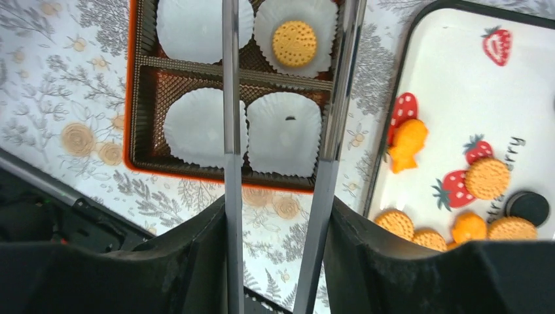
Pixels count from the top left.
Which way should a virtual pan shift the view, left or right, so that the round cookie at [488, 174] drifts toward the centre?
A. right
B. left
A. right
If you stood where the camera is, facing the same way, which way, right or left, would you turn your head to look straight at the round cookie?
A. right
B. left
A. right
